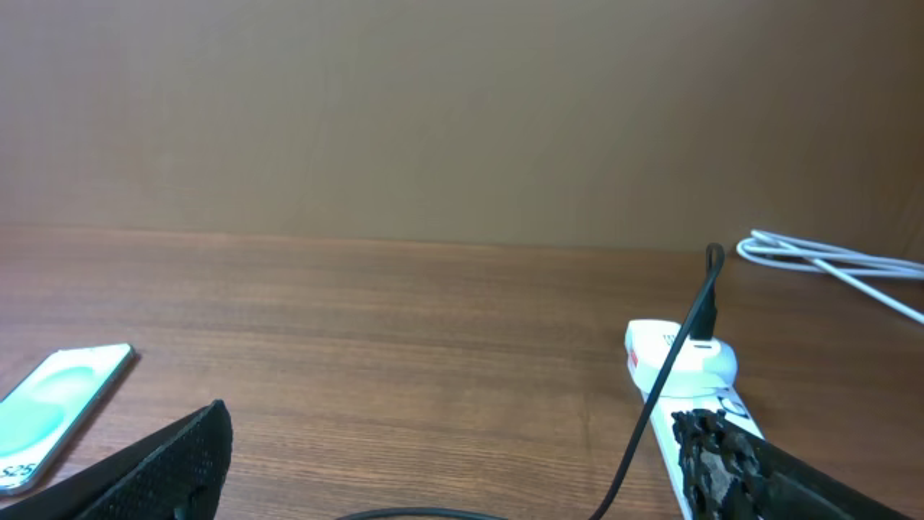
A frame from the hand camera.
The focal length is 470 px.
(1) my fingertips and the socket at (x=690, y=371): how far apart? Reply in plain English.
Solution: Roughly 0.281 metres.
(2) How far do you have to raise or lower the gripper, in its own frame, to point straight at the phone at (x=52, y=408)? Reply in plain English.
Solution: Move the gripper 0.173 metres down.
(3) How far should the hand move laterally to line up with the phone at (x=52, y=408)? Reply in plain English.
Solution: Estimate: 0.303 metres left.
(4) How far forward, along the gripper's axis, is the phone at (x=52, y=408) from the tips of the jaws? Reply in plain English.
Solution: The phone at (x=52, y=408) is 0.194 metres ahead.
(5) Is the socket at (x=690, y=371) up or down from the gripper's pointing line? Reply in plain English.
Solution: You'd move down.
